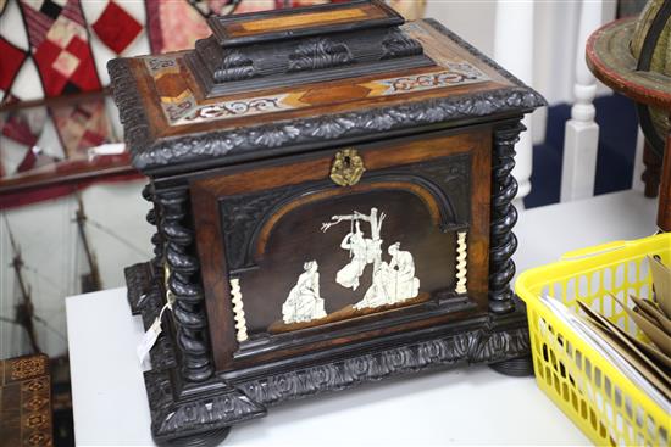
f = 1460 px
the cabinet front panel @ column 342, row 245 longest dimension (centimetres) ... 29.7
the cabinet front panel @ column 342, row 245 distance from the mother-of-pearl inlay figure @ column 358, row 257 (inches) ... 1.0
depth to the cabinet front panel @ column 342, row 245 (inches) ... 57.9
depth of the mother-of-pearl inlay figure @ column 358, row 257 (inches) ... 58.4
